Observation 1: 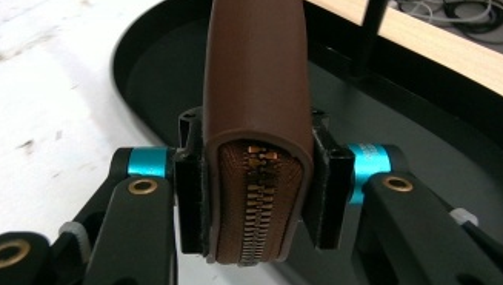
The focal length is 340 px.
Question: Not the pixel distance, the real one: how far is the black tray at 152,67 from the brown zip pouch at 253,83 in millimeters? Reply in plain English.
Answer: Straight-line distance, the black tray at 152,67 to the brown zip pouch at 253,83: 198 mm.

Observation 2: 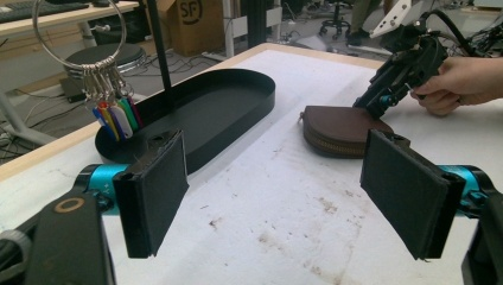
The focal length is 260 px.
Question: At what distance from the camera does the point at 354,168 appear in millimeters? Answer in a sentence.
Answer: From the viewpoint of this photo, the point at 354,168 is 305 mm away.

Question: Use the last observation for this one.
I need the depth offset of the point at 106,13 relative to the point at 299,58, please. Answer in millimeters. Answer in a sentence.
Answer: The point at 106,13 is farther from the camera than the point at 299,58 by 671 mm.

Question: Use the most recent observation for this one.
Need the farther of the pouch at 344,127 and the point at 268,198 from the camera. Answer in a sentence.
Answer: Of the two, the pouch at 344,127 and the point at 268,198, the farther is the pouch at 344,127.

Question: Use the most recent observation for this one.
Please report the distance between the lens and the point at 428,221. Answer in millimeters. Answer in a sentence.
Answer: The camera depth at the point at 428,221 is 70 mm.

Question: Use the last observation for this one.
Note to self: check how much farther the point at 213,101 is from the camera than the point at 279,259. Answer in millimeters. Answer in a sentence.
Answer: The point at 213,101 is farther from the camera than the point at 279,259 by 233 mm.

